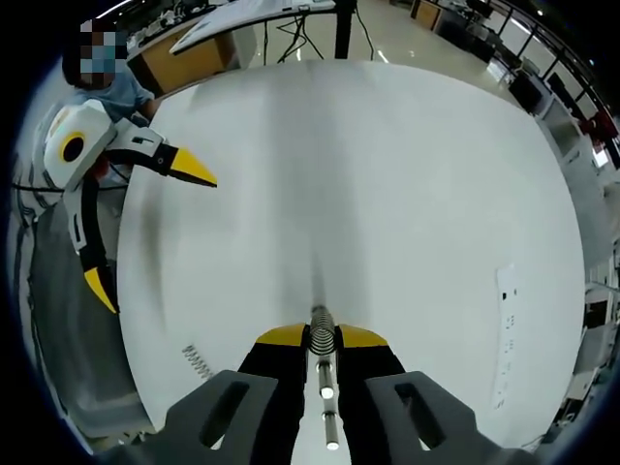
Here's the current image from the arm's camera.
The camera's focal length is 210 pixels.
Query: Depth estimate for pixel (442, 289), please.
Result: 8.0 in
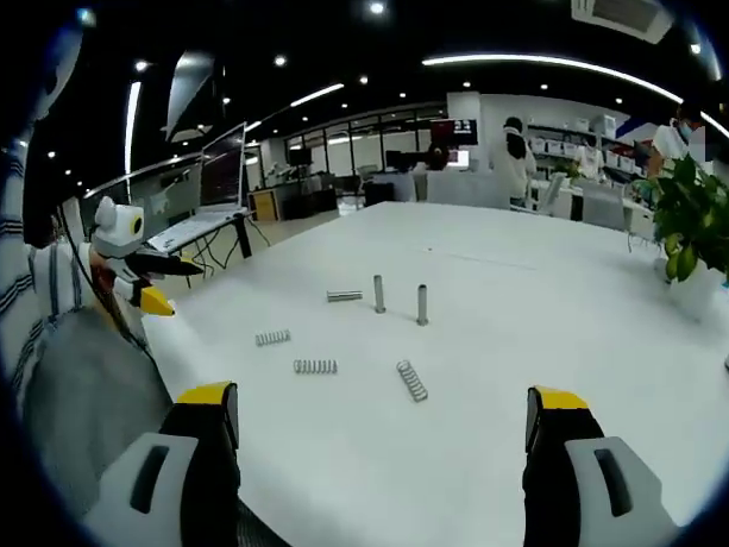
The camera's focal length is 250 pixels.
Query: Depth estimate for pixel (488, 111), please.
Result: 170.5 in
